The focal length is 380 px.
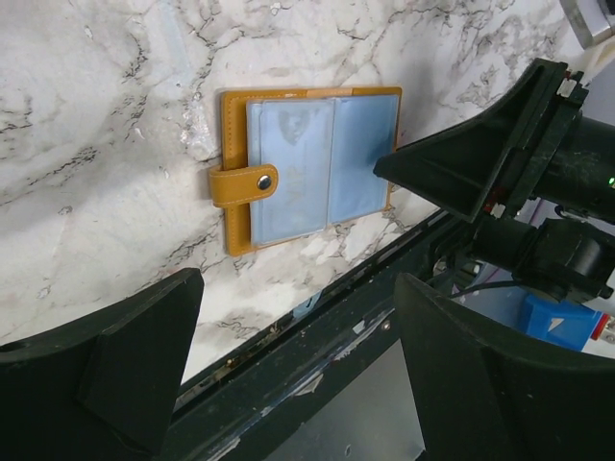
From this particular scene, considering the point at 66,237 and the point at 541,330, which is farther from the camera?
the point at 541,330

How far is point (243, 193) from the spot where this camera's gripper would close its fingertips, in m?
0.087

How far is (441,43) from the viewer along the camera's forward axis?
313 mm

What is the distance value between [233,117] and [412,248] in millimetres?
267

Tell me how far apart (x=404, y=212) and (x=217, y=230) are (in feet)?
0.658

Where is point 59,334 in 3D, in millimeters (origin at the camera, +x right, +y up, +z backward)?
(-56, -22, -82)

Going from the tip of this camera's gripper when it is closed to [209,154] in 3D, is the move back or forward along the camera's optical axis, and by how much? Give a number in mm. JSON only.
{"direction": "forward", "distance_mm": 67}

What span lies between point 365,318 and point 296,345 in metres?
0.093

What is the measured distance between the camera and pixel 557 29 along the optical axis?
43.8cm

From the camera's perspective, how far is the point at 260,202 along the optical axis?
0.241m

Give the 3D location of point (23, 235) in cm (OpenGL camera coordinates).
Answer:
(-13.2, 0.0, -17.1)

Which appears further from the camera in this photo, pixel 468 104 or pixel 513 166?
pixel 468 104

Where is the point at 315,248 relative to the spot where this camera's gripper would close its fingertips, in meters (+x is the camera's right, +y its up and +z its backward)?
(0.011, 0.008, -0.156)

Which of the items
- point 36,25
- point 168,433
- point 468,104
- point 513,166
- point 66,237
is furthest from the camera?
point 468,104

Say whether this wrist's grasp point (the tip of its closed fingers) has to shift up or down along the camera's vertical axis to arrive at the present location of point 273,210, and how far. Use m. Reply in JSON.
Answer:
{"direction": "up", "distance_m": 0.035}

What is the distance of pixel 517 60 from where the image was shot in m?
0.406

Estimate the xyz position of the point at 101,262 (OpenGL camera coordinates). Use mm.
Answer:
(-111, -15, -199)

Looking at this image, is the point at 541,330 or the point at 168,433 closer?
the point at 168,433

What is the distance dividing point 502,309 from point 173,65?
70.1 cm

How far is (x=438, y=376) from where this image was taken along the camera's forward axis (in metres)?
0.097

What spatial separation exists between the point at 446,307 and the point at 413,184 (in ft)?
0.583

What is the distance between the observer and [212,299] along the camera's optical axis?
0.844ft

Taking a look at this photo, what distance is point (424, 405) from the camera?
0.358 feet

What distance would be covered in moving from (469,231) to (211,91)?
36.5 centimetres

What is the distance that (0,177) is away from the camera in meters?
0.158

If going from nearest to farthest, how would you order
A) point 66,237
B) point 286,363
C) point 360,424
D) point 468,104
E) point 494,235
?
point 66,237, point 286,363, point 468,104, point 494,235, point 360,424

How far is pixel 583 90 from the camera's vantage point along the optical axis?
20.5 cm
